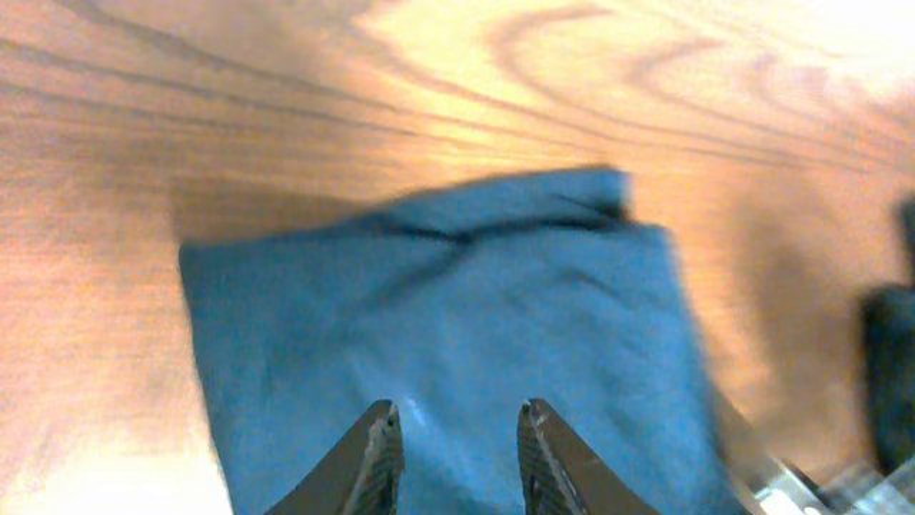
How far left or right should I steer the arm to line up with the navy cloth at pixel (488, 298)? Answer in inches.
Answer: From here, 0.6 inches right.
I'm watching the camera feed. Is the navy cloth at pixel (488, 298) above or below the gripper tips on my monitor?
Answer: The navy cloth at pixel (488, 298) appears above the gripper tips in the photo.
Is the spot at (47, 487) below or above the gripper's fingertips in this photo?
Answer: The spot at (47, 487) appears below the gripper's fingertips in the photo.
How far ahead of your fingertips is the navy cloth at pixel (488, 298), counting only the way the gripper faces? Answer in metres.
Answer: Estimated 0.140 metres.
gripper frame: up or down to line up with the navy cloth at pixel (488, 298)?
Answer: It's down.
